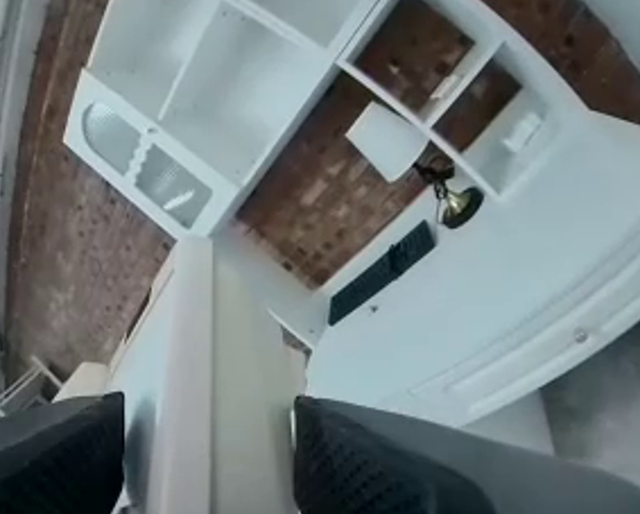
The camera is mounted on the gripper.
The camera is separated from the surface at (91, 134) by 94.0cm.
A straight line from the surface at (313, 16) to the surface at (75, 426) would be 112.7cm long.
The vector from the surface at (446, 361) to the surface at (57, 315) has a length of 263.5cm.
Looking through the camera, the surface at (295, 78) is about 99.4cm away.
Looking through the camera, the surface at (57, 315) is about 209.3cm away.
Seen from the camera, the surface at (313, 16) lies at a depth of 90.7cm.
